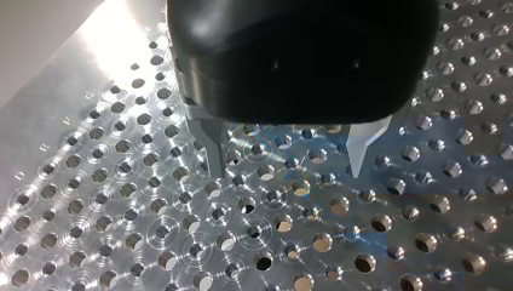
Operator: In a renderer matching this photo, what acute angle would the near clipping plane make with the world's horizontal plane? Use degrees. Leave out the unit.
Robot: 31
